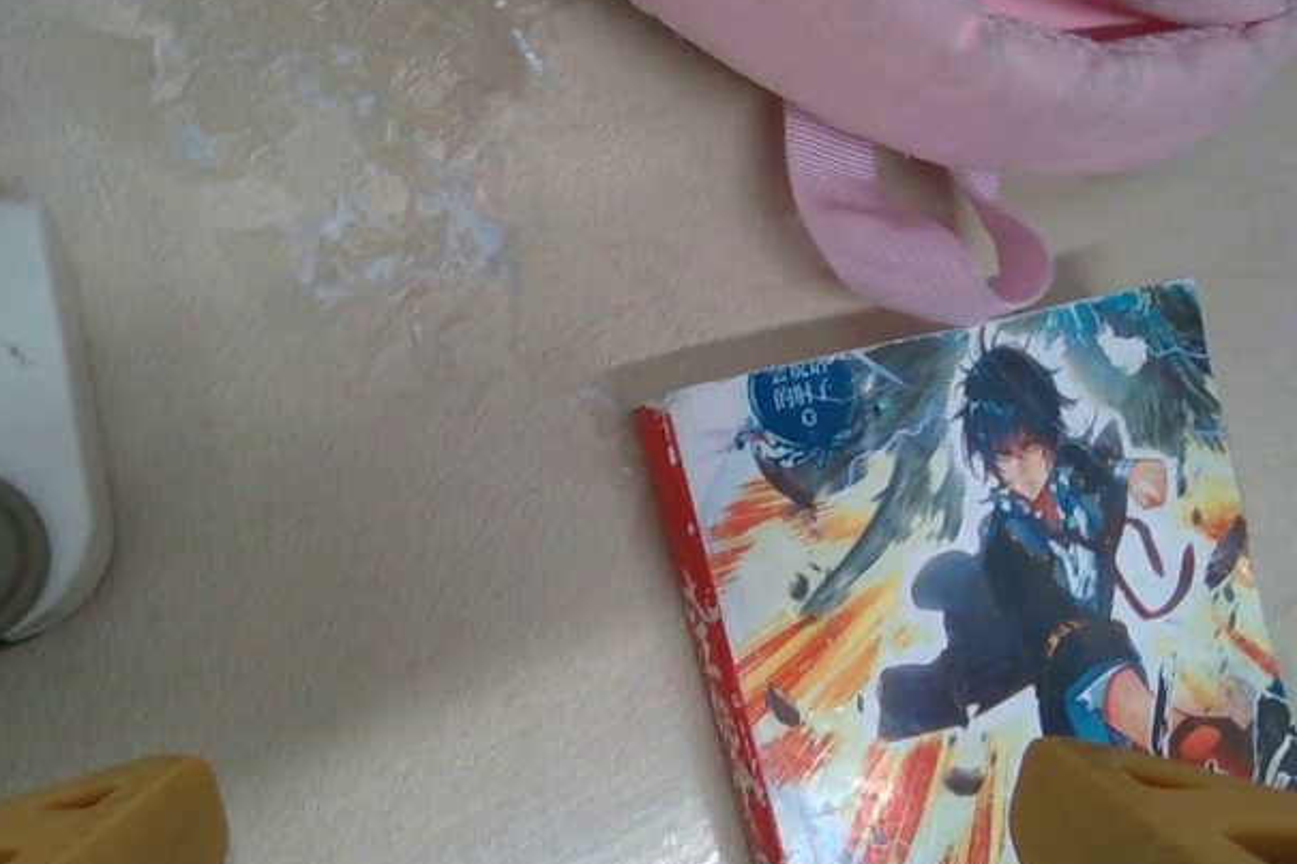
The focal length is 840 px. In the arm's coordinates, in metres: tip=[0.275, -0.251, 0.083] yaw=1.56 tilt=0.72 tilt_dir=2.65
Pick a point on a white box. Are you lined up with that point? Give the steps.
White box: pixel (7, 378)
Where the gripper would land if lowered straight down: (478, 727)
Error right in the picture ~ -0.075 m
Error up in the picture ~ 0.052 m
Picture right, in the arm's axes = (cos(yaw), sin(yaw)) = (cos(1.56), sin(1.56)) = (0.011, 1.000)
Picture up, in the arm's axes = (-sin(yaw), cos(yaw)) = (-1.000, 0.011)
Move = error right * picture right + error up * picture up = -0.075 * (0.011, 1.000) + 0.052 * (-1.000, 0.011) = (-0.053, -0.074) m
Target = tip + move = (0.275, -0.251) + (-0.053, -0.074) = (0.222, -0.325) m
Length of the move = sqrt((-0.053)**2 + (-0.074)**2) = 0.091 m
Lined up (within 0.02 m)? 0.091 >= 0.02, so no
